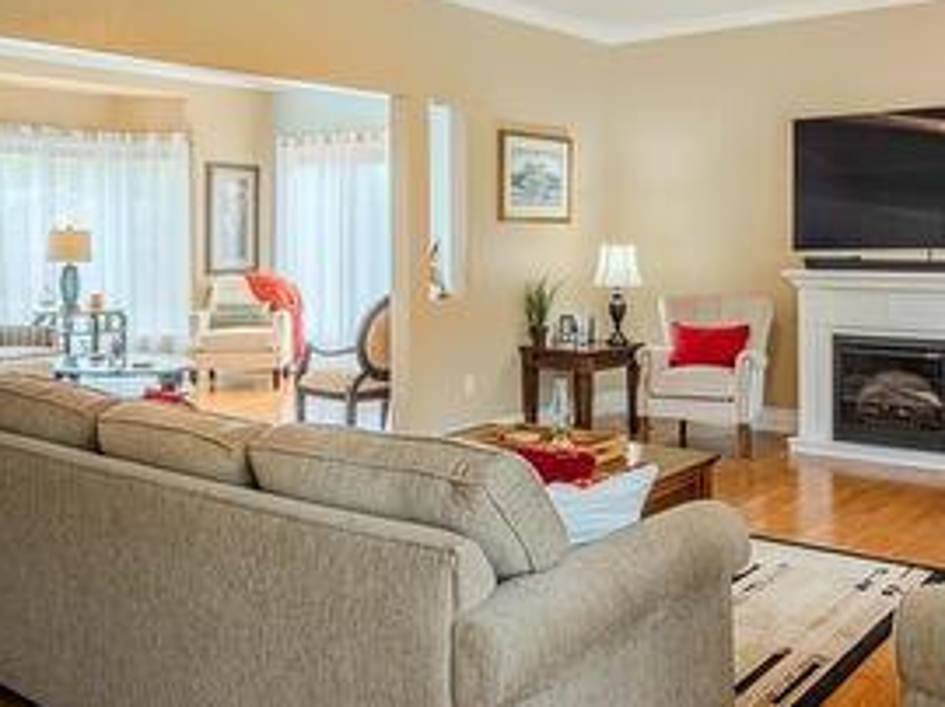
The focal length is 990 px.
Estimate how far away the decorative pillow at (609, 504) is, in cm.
214.1
